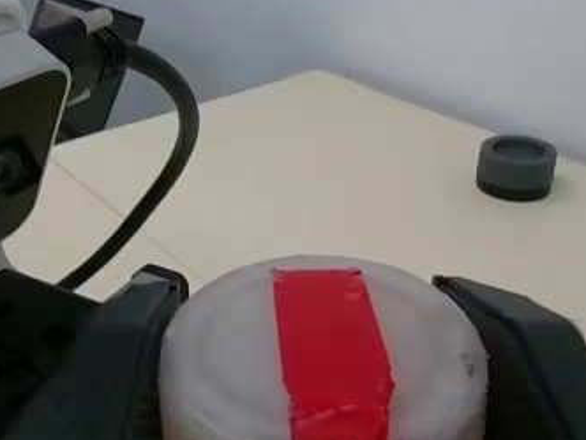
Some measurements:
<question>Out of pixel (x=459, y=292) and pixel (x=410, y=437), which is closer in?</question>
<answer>pixel (x=410, y=437)</answer>
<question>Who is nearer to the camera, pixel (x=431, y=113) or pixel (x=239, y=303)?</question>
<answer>pixel (x=239, y=303)</answer>
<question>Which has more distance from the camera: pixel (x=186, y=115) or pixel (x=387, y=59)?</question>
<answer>pixel (x=387, y=59)</answer>
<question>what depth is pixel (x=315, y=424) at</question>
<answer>2.7 inches</answer>
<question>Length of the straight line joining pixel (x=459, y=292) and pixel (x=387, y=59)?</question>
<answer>28.2 inches</answer>
